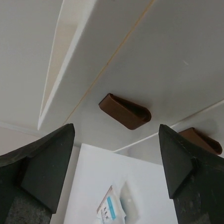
1. How long do you think the brown drawer handle at (125, 110) is?
approximately 0.035 metres
2. From this vantage point, how far off is the brown drawer handle at (125, 110)?
approximately 0.140 metres
